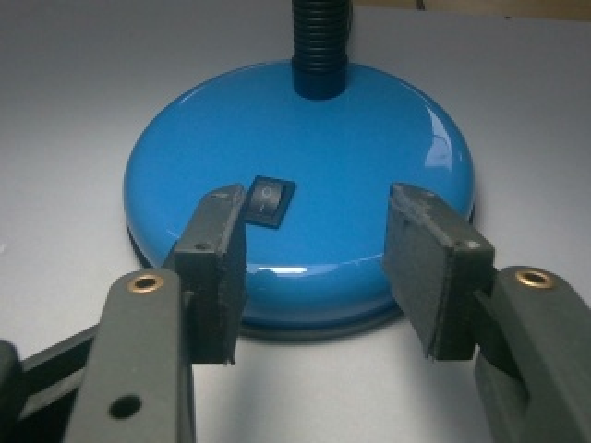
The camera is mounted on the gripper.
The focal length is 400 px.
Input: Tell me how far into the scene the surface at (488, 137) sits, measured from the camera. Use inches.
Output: ~7.7 in
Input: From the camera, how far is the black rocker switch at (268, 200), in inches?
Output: ~5.3 in
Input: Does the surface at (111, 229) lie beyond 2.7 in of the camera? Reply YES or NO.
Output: YES
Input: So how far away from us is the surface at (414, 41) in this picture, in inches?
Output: ~10.1 in
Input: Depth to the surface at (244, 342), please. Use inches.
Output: ~5.2 in
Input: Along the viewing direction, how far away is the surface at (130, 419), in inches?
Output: ~1.8 in
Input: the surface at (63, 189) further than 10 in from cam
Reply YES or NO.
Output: NO
